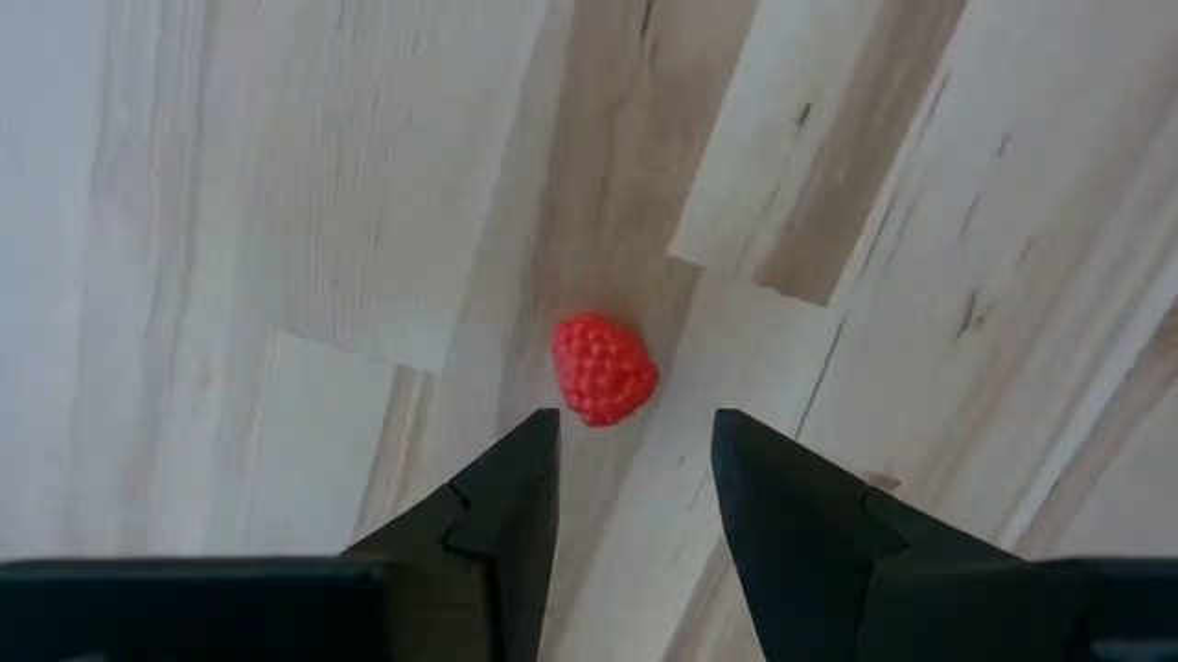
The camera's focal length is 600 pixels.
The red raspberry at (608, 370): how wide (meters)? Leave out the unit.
0.022
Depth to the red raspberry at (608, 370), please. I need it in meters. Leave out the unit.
0.141
